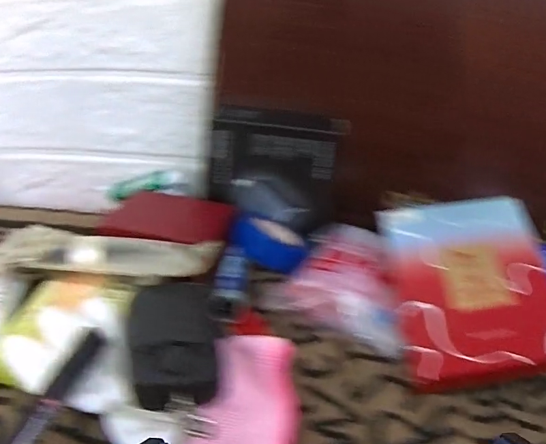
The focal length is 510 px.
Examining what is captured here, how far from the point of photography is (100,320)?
11.02 inches

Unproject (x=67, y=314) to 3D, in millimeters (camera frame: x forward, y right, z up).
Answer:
(282, -123, -50)

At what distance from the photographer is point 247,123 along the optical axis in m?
0.38

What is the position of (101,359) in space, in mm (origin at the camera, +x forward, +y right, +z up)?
(245, -89, -67)

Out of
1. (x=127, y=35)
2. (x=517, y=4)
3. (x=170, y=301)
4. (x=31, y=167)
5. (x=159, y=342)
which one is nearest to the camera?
(x=159, y=342)

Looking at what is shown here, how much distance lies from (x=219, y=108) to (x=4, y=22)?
0.22 m

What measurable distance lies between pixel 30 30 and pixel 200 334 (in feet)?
1.10

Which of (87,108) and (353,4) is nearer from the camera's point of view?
(353,4)

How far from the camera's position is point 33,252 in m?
0.30

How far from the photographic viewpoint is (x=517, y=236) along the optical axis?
0.32m

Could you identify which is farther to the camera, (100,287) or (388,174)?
(388,174)

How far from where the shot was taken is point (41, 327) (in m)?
0.27

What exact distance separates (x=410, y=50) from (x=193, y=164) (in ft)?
0.69

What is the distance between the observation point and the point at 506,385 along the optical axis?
29.3 centimetres

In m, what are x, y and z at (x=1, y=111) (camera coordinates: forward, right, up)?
(0.432, -0.259, 0.115)

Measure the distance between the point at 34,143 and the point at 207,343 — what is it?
320 millimetres

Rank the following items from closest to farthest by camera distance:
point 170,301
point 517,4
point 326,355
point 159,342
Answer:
point 159,342
point 170,301
point 326,355
point 517,4

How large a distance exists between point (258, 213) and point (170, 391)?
20.2 cm

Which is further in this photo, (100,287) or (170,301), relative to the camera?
(100,287)

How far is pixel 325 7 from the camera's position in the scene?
0.38m

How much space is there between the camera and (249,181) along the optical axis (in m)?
0.40

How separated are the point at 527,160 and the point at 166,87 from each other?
32.1 centimetres

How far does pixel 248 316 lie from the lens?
302mm
